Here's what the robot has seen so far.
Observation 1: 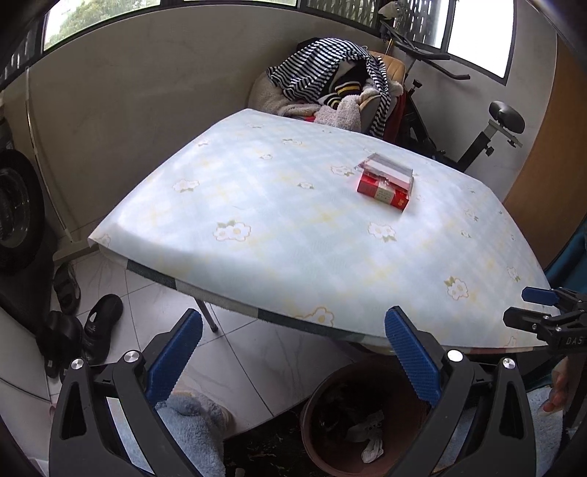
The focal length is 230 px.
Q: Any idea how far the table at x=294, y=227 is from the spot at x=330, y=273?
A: ~7.8 centimeters
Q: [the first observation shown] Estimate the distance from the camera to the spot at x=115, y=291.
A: ~66.5 centimeters
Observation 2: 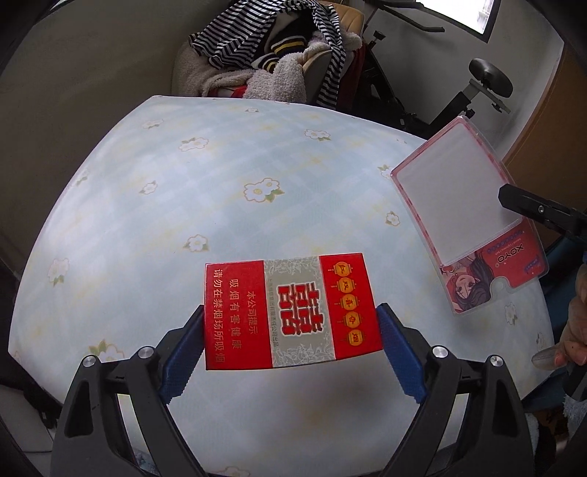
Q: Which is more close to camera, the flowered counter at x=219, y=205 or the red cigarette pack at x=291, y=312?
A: the red cigarette pack
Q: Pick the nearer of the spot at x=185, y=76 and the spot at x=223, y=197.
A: the spot at x=223, y=197
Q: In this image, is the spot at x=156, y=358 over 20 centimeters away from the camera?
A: no
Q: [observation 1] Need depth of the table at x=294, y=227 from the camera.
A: ~28.3 centimeters
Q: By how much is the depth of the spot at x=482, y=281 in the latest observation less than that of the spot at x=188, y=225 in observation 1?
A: 12.7 centimeters
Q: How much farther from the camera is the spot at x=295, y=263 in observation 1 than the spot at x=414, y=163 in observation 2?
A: 6.8 centimeters
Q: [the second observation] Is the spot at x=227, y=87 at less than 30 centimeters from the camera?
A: no
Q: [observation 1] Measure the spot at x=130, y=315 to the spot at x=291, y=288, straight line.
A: ~72.4 centimeters
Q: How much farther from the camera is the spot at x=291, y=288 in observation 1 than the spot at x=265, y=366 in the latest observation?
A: 13.6 centimeters
